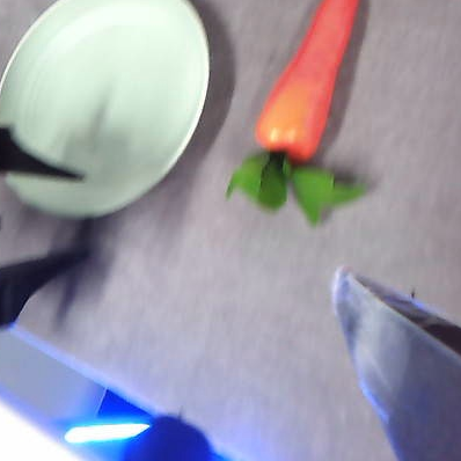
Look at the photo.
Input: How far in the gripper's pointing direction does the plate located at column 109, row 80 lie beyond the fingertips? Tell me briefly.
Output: The plate: 327 mm.
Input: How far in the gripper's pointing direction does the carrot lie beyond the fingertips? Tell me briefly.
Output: The carrot: 219 mm.
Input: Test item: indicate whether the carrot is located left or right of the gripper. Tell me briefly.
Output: The carrot? right.
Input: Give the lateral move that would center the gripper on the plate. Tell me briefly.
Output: It's 41 mm to the left.
